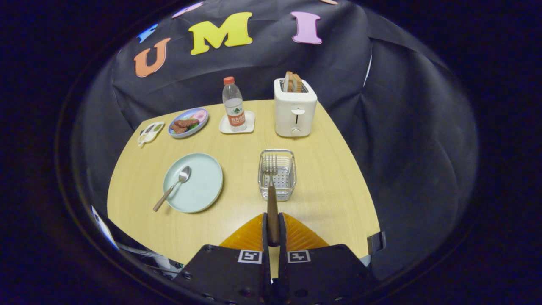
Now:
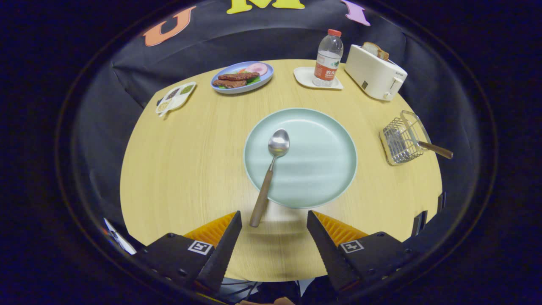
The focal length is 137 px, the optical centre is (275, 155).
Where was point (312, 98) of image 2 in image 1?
[221, 142]
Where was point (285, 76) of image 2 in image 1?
[215, 123]
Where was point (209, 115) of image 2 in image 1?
[162, 151]
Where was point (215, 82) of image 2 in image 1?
[171, 126]
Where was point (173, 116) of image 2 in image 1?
[146, 147]
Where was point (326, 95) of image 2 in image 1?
[234, 138]
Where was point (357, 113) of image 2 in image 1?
[253, 153]
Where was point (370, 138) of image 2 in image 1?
[253, 175]
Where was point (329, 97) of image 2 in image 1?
[235, 140]
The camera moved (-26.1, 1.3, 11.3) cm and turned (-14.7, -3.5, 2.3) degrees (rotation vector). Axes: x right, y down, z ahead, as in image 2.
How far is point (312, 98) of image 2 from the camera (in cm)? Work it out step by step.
Match in image 1: (221, 142)
Lens distortion: too large to triangulate
Estimated depth ≈ 32.1 cm
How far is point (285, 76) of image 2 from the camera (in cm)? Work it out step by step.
Match in image 1: (215, 123)
Lens distortion: too large to triangulate
Estimated depth ≈ 37.0 cm
